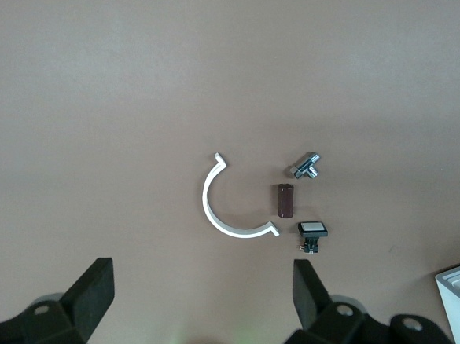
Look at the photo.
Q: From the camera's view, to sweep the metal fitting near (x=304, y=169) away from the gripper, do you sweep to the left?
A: No.
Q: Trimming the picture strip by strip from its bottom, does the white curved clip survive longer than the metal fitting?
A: No.
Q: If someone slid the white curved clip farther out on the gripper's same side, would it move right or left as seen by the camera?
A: Right.
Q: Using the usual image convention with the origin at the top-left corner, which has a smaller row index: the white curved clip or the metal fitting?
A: The metal fitting.
